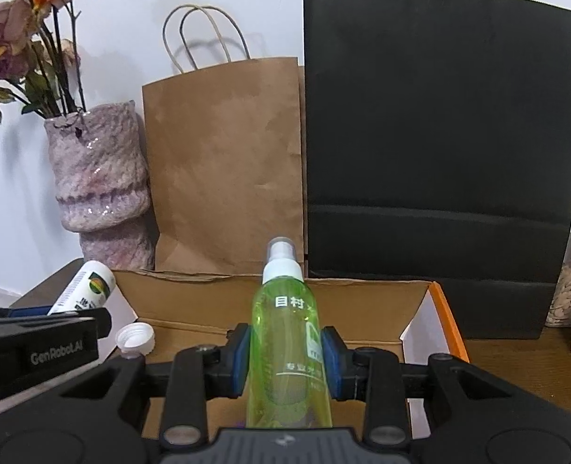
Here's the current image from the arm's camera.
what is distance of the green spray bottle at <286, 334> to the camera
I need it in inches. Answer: 5.0 in.
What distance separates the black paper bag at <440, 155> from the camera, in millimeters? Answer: 270 mm.
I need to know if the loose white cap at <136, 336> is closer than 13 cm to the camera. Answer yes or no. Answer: No.
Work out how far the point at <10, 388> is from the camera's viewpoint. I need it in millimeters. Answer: 76 mm.
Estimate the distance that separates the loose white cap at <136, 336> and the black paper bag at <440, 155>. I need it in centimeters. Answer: 33.1 cm.
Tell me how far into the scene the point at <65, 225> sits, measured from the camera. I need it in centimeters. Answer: 38.7 cm.
